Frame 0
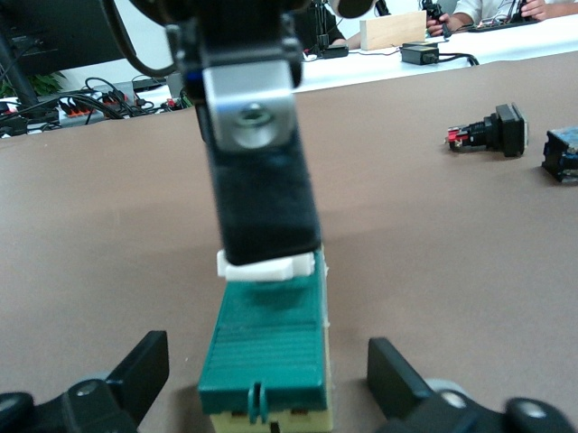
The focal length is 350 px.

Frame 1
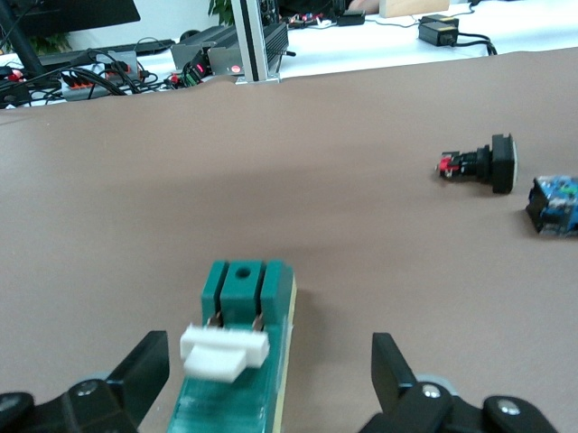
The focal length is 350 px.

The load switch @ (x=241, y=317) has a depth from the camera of 0.183 meters.
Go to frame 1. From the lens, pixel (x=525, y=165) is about 0.332 meters away.
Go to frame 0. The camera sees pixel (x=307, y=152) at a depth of 0.383 meters.
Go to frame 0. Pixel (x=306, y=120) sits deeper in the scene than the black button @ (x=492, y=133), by 0.182 meters.
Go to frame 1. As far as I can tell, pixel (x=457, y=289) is 0.228 meters from the camera.
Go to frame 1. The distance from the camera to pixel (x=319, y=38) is 0.967 meters.
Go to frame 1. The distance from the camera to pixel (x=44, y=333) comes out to 0.237 meters.
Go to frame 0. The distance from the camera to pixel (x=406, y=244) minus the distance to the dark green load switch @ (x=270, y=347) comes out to 0.092 meters.
